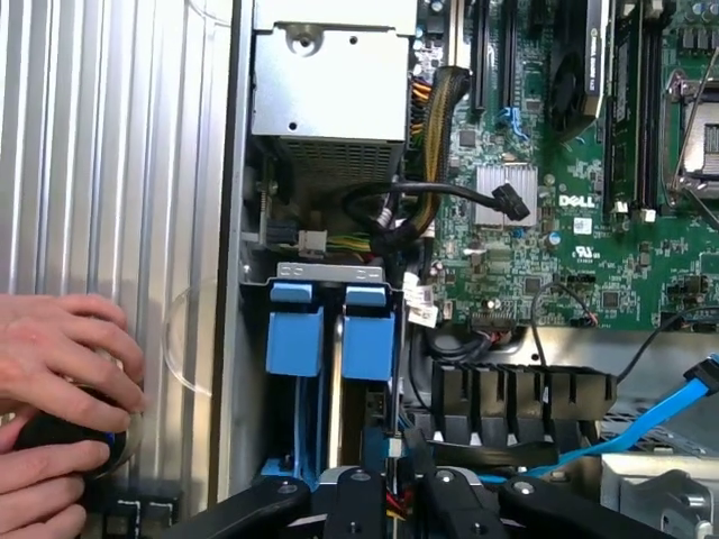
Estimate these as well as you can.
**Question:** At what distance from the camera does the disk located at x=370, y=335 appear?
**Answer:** Approx. 0.187 m.

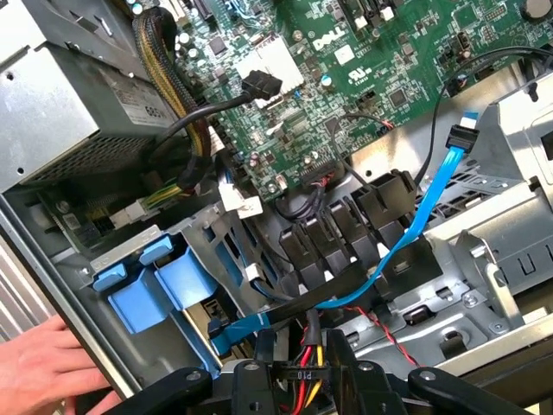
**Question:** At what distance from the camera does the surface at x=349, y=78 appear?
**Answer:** Approx. 0.288 m.

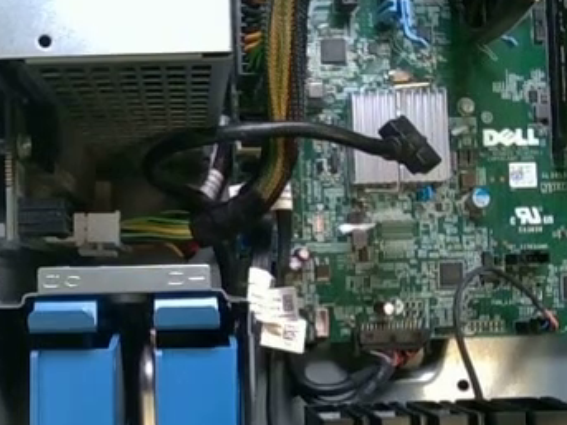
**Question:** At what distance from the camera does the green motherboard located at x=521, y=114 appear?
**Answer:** Approx. 0.334 m.

